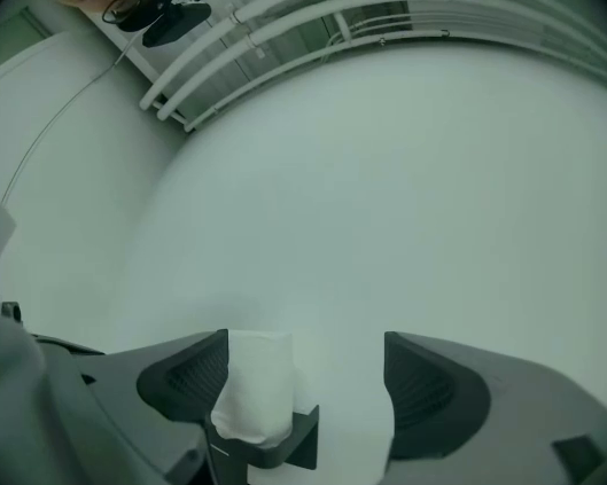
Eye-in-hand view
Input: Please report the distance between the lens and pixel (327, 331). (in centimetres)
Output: 19.6 cm
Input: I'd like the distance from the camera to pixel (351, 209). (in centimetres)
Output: 25.7 cm
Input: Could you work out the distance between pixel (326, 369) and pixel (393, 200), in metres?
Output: 0.245 m
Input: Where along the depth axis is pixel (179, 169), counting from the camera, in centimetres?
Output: 84.8 cm
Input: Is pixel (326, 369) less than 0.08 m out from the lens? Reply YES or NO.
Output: NO
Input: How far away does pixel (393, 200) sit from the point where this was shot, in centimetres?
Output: 23.6 cm
